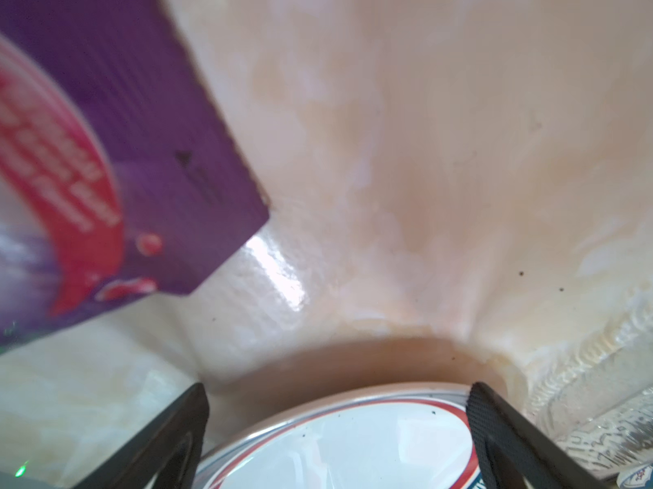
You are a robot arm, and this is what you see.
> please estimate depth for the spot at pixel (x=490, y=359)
113 millimetres
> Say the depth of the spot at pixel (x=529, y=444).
65 millimetres
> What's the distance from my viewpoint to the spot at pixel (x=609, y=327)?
110 millimetres
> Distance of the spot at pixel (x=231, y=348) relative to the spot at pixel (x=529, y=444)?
85 millimetres
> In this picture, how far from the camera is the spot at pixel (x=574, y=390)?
142 millimetres
